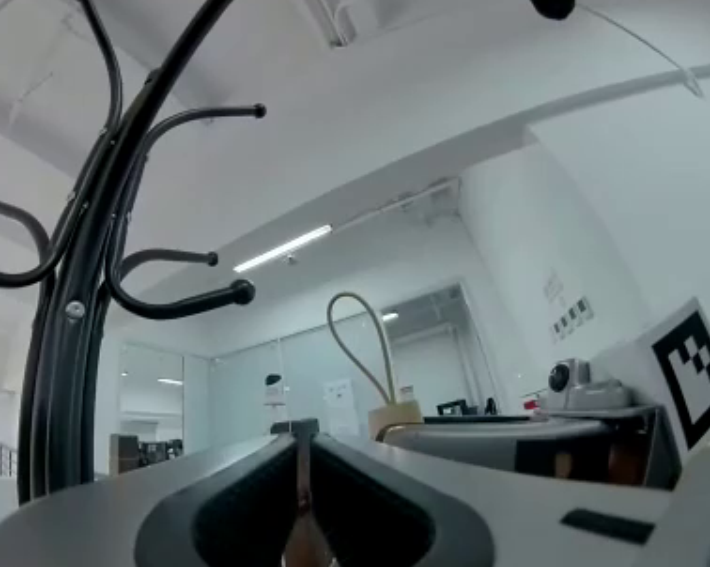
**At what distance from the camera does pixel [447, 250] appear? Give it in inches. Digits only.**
122.9

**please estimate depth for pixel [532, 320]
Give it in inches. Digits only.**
75.0

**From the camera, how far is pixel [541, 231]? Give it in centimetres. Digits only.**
138.2

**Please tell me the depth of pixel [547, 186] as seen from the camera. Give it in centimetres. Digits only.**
115.0

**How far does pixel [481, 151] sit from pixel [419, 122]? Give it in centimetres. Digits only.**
29.8

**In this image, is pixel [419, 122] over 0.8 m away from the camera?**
Yep

